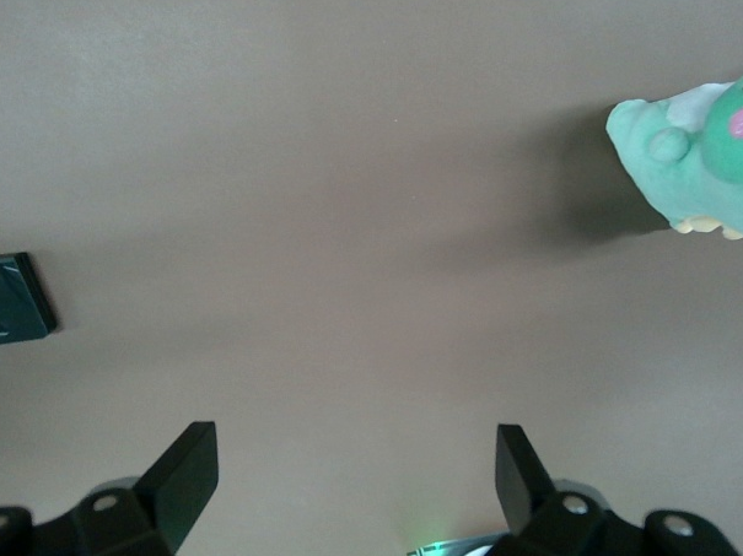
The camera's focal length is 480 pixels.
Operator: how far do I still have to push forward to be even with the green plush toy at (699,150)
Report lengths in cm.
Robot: 17.0 cm.
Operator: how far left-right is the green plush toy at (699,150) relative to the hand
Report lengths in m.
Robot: 0.222 m to the right.
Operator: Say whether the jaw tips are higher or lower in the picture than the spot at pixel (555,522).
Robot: Higher.
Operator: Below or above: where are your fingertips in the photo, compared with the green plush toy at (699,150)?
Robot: Below.
